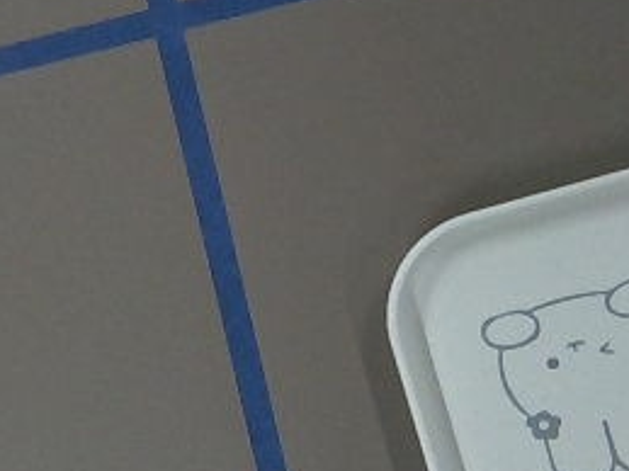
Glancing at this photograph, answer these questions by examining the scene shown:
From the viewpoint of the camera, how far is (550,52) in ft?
1.22

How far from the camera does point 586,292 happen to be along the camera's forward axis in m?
0.37

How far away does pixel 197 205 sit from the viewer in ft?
1.25

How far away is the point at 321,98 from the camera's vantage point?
0.38 meters

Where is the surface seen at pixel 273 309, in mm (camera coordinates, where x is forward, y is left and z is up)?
(380, 14, -25)

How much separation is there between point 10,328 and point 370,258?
12.6 cm

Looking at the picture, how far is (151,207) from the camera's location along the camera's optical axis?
0.38 m

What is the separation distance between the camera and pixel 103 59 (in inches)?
14.91

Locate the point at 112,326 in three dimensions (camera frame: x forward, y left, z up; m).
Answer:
(0.382, 0.069, -0.031)

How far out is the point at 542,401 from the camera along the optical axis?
0.38 m

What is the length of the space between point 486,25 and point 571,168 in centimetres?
5.4

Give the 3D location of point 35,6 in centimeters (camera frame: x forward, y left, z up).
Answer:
(37.9, 9.5, 7.9)

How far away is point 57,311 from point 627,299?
0.620 feet

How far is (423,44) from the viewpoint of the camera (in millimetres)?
374

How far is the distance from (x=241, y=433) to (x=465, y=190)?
0.362 feet

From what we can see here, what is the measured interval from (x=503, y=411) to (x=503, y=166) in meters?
0.08

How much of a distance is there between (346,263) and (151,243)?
66mm

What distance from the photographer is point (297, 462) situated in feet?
1.25
